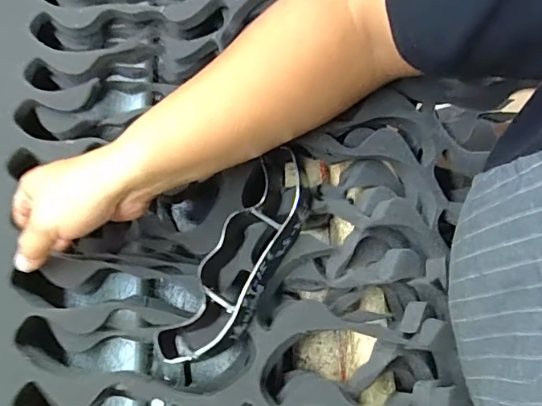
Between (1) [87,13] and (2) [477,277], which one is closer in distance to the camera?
(2) [477,277]

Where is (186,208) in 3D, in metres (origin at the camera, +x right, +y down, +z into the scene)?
(-0.090, 0.006, 0.512)

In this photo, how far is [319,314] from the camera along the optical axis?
1.236 feet

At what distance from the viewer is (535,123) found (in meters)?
0.25

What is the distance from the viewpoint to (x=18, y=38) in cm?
46.8

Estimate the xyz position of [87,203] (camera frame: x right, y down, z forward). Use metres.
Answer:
(-0.131, 0.000, 0.342)

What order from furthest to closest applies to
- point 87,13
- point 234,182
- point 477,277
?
1. point 87,13
2. point 234,182
3. point 477,277

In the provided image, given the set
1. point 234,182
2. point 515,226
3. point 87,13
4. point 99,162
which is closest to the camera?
point 515,226

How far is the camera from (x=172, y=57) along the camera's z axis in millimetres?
478

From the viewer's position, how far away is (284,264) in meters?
0.41

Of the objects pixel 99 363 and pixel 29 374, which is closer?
pixel 29 374

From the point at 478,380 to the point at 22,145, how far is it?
0.41 meters

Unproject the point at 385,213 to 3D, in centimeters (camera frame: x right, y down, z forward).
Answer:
(9.1, 0.8, 37.7)

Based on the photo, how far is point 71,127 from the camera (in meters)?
0.45

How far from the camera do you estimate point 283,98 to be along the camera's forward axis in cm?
33.5

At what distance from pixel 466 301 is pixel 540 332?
0.05 metres

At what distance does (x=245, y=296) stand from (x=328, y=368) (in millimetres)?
126

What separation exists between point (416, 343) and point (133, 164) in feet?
0.80

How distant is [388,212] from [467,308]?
4.65 inches

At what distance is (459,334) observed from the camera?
28.8 centimetres

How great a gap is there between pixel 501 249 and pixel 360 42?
16.4cm

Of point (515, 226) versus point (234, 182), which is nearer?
point (515, 226)

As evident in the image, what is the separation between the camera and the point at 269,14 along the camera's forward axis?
0.33 meters
